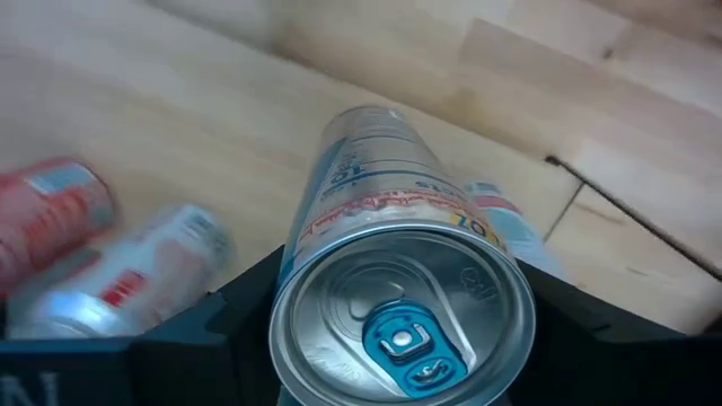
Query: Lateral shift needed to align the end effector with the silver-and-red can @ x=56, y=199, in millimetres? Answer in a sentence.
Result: Laterally, the silver-and-red can @ x=56, y=199 lies away from the gripper tips by 203mm left.
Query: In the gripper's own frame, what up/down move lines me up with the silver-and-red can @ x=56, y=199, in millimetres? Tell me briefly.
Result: You'd move 23mm down.
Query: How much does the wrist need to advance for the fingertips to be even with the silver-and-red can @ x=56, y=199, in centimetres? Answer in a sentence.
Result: Depth-wise, along the approach, the silver-and-red can @ x=56, y=199 lies in front of the fingers by 12.2cm.
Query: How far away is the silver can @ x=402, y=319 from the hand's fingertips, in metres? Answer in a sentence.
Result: Measured at the fingertips, my distance to the silver can @ x=402, y=319 is 0.041m.
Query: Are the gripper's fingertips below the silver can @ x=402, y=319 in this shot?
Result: No.
